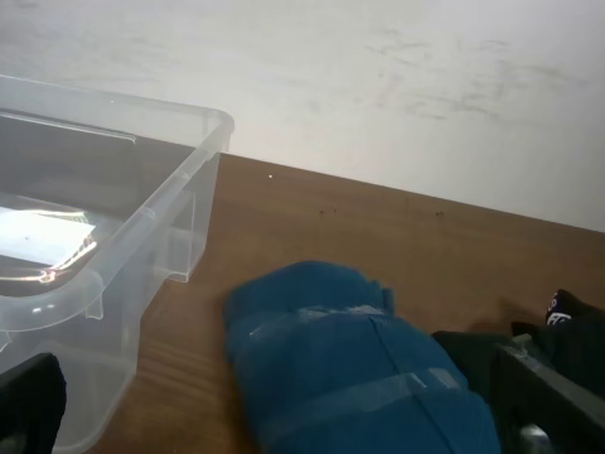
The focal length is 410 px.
distance from camera to the teal folded garment at <356, 366> (centimetres): 23.8
camera-nearest of the surface at <143, 328> and the surface at <362, 391>: surface at <362, 391>
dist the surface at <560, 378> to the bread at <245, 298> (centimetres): Can't see any bread
